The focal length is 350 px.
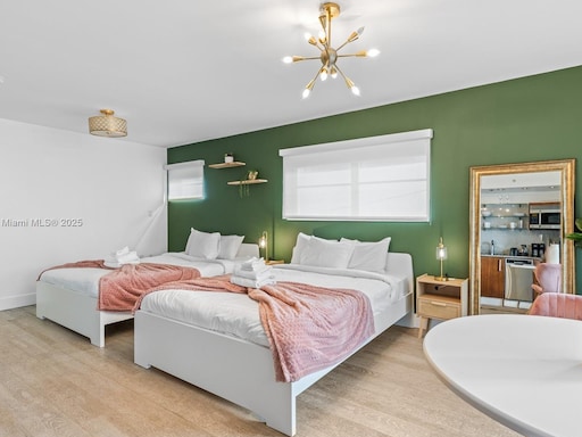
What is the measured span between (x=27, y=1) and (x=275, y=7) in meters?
1.49

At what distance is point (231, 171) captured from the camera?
5570 mm

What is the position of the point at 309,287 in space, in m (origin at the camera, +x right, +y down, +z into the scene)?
(0.16, 0.57, 2.86)

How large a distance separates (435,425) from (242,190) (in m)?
4.07

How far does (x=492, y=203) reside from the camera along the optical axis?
3321mm

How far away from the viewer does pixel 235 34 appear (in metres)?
2.49

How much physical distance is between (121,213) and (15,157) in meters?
1.59

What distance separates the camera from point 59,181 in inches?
202

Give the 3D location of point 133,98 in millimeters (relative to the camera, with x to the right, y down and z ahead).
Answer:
(-1705, -1302, 3853)

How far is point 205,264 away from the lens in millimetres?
4678

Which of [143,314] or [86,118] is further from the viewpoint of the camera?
[86,118]

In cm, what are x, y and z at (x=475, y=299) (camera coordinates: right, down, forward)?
(184, 81, 340)

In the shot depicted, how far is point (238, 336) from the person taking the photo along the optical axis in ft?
7.38

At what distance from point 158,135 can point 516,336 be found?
5.55 metres

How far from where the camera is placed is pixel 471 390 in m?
0.91

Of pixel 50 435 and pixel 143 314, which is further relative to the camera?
pixel 143 314

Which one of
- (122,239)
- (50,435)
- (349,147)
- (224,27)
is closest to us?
(50,435)

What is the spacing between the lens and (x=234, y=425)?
2.09 m

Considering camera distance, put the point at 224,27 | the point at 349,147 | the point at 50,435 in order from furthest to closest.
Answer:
the point at 349,147 > the point at 224,27 > the point at 50,435

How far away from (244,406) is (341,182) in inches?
113

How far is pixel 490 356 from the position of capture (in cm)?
111

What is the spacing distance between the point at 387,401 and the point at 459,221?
204cm

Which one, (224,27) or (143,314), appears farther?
(143,314)
